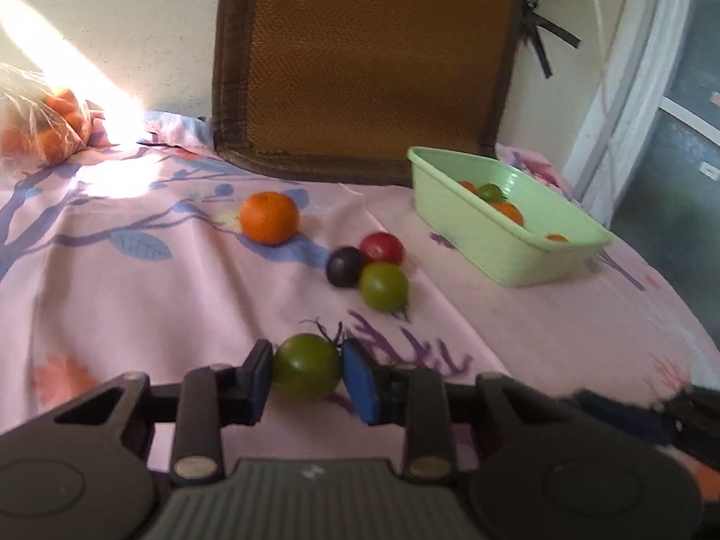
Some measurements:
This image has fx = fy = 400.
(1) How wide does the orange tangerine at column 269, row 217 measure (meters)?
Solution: I'd estimate 0.039 meters.
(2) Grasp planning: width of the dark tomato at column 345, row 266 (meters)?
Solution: I'd say 0.021 meters.
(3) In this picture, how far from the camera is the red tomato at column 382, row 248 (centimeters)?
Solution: Maybe 24.1 centimeters.
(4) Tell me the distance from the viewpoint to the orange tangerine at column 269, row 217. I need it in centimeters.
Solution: Approximately 24.2 centimeters.
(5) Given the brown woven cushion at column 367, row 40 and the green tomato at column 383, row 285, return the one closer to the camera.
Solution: Pretty sure it's the green tomato.
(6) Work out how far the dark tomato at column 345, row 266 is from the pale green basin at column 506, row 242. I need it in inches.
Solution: ~4.9 inches
